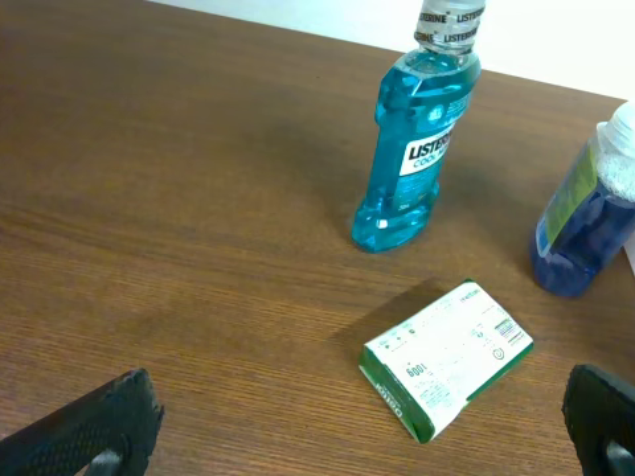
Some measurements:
the blue mouthwash bottle at pixel [427, 83] lateral position vs fingertips = right: 3.3 cm
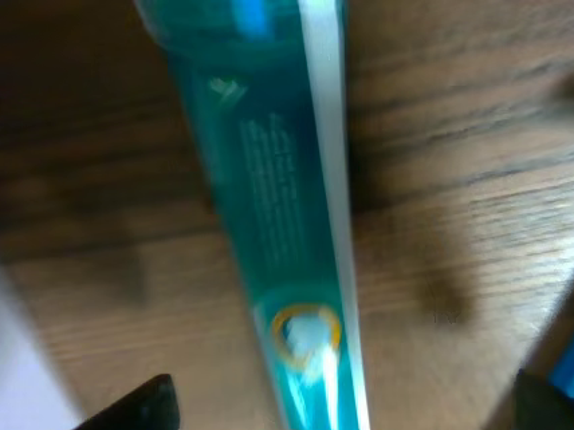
the toothpaste tube lateral position vs fingertips = left: 1.4 cm
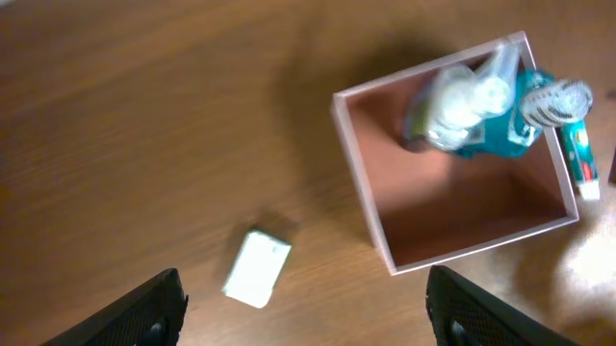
the toothpaste tube at pixel [578, 153] lateral position vs fingertips = right: 32.7 cm
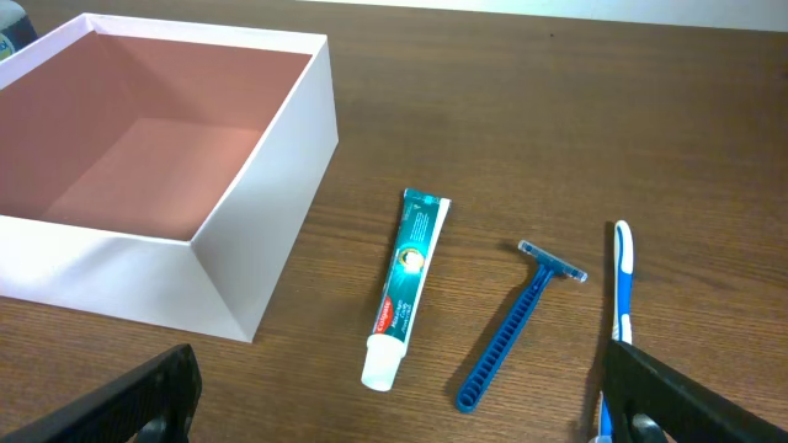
the blue razor at pixel [554, 266] lateral position vs fingertips = right: 10.3 cm
